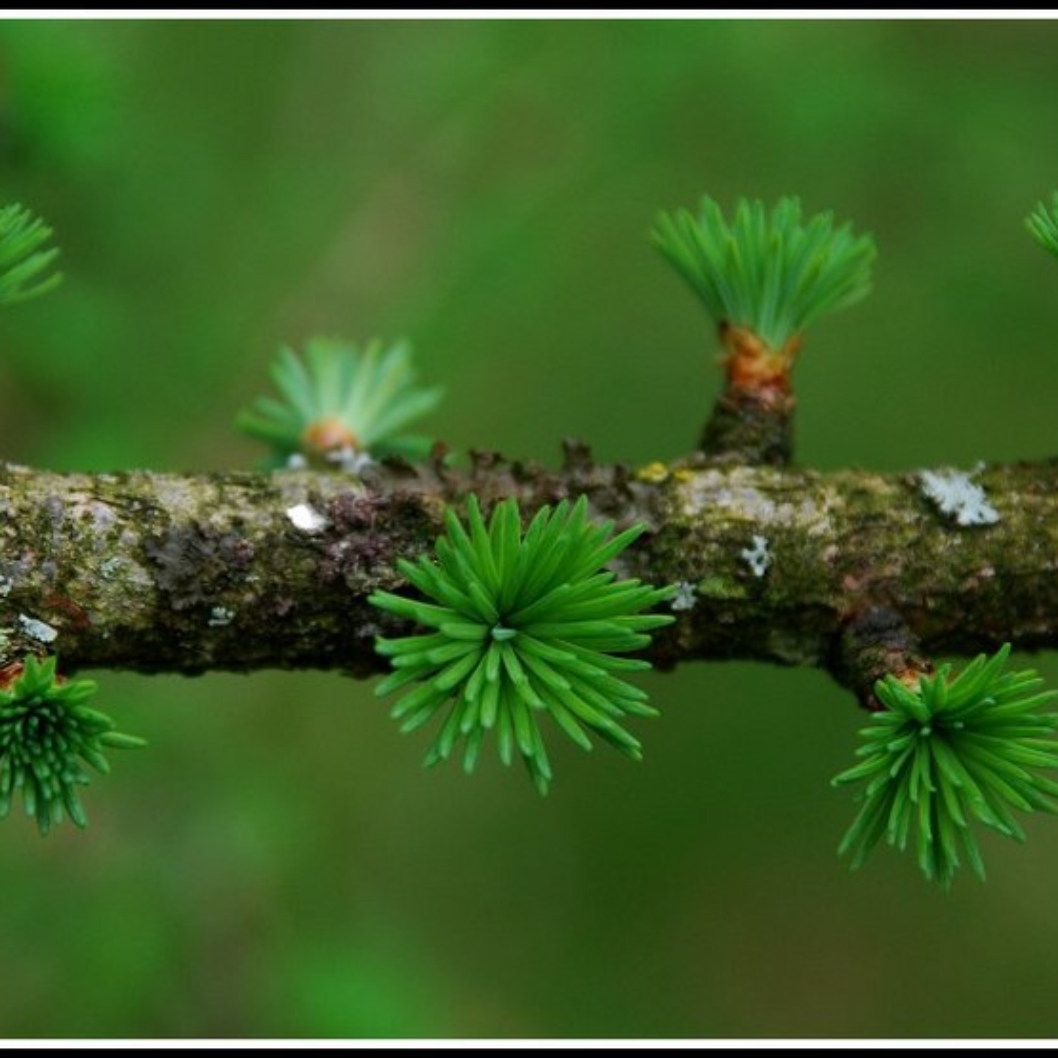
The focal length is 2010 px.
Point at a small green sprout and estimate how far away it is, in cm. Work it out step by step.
Position in the image: (521, 633)
Edge pixels: (395, 717), (643, 530)
Span in pixels = sqrt((643 - 395)^2 + (717 - 530)^2) = 311 px
Actual span ≈ 2.1 cm
Distance = focal length * actual span / span in pixels = 2010 * 2.1 / 311 = 13.6 cm
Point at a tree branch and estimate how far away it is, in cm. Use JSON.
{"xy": [349, 546], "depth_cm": 14.7}
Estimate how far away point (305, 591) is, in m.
0.146
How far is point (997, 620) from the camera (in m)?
0.156
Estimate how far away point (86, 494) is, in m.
0.147
